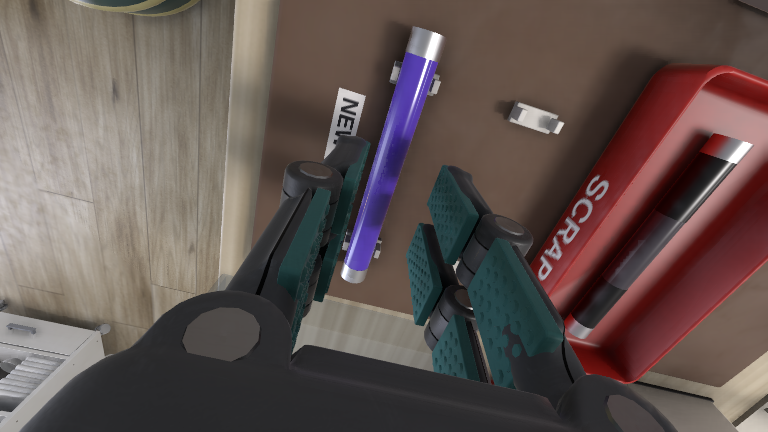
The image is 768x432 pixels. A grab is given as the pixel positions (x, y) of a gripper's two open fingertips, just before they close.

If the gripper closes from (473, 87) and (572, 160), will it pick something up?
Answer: Yes

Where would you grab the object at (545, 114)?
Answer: [[488, 158], [582, 72]]

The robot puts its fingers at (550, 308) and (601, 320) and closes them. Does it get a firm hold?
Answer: No

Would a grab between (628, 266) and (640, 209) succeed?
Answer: No

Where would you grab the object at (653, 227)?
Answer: [[564, 266], [644, 289]]

